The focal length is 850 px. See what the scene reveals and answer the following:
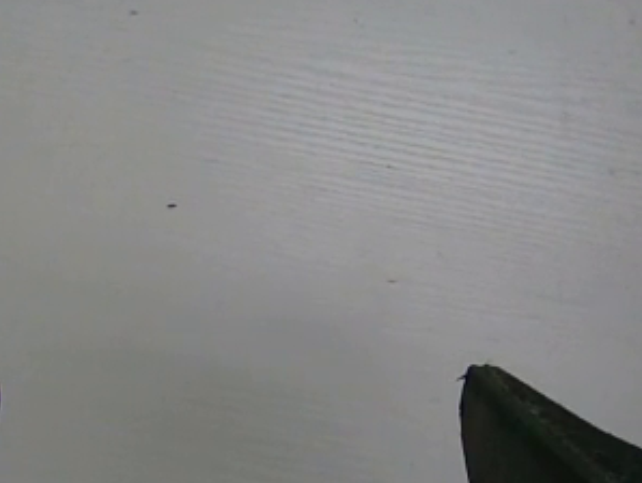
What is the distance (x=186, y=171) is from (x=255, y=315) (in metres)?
0.076

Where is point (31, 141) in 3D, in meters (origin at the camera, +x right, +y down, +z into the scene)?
(-0.140, -0.048, 0.401)

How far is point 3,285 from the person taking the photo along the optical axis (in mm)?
394

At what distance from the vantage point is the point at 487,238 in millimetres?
406

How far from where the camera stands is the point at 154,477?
0.389 meters

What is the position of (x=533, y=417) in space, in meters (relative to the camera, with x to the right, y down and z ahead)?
(0.028, 0.024, 0.114)

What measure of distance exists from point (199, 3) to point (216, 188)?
0.090m

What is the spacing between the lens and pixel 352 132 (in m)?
0.408

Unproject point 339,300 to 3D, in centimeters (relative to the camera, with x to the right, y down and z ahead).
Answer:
(0.8, 2.8, 40.0)

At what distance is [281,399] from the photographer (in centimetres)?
39.4

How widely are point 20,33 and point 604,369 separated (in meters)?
0.321

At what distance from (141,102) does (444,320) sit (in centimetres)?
17.8

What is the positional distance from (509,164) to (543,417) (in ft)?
1.006

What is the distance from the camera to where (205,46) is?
409 millimetres

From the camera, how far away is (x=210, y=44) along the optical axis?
1.342 ft

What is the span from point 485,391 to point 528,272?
279 millimetres

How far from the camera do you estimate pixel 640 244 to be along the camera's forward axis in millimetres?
408

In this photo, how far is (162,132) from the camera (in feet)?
1.325
